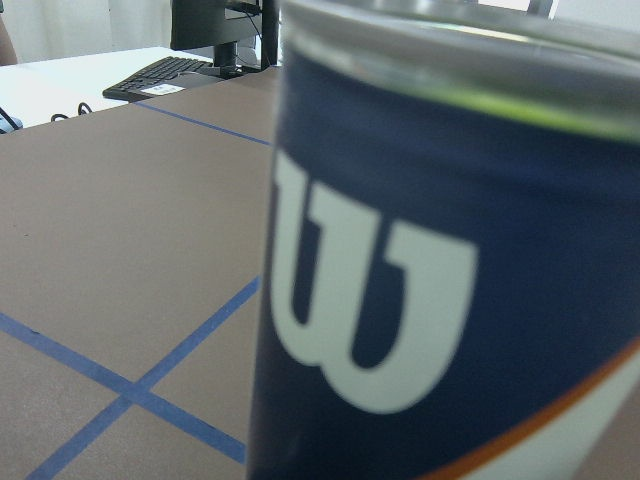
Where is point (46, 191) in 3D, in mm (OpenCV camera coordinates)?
(-260, -48, 440)

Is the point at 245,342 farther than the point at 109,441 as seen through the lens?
Yes

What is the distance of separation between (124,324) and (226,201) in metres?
0.192

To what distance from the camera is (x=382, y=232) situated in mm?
159

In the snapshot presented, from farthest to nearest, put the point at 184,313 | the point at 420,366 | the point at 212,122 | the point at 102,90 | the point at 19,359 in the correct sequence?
the point at 102,90, the point at 212,122, the point at 184,313, the point at 19,359, the point at 420,366

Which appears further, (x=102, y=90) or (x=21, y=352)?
(x=102, y=90)

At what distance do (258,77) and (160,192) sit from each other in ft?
1.774

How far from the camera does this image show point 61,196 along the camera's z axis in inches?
17.11

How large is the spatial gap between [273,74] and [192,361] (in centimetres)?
80.4

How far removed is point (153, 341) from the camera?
0.294 m

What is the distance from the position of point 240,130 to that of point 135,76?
676mm

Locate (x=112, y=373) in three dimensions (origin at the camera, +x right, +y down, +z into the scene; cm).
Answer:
(-12.0, 7.6, 26.9)

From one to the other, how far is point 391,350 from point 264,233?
28.5 cm

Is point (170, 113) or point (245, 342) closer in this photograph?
point (245, 342)

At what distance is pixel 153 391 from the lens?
0.262m

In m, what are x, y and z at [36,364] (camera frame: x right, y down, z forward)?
(-0.164, 0.071, 0.267)

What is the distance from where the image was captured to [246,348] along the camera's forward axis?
29.8cm

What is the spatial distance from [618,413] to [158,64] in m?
1.344

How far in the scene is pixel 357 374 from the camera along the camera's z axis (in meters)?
0.151

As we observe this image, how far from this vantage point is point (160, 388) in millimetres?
264

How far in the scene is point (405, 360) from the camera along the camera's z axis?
0.490ft

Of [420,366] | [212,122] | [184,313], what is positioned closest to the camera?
[420,366]

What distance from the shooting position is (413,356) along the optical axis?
0.150m
